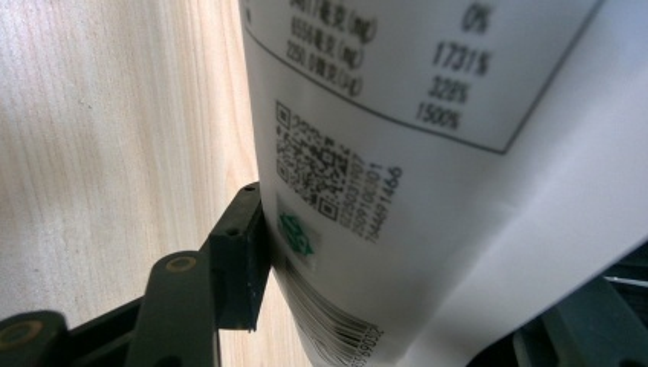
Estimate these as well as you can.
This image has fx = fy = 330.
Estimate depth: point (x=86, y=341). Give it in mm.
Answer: Depth: 63 millimetres.
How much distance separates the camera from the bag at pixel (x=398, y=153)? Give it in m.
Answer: 0.047 metres, roughly.
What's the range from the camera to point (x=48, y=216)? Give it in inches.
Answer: It's 4.5 inches away.
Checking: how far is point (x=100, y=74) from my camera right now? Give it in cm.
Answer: Roughly 12.8 centimetres.
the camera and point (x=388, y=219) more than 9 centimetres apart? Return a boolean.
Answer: false
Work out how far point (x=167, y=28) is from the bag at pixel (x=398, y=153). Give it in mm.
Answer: My estimate is 154 millimetres.
